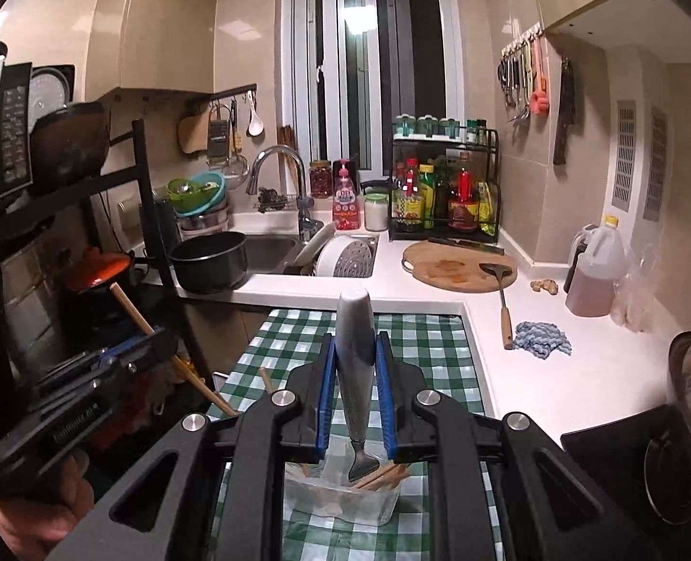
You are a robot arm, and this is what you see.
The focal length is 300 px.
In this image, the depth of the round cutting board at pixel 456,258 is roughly 83cm.
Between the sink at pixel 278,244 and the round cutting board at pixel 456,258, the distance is 65cm.
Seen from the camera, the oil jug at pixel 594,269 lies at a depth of 50cm.
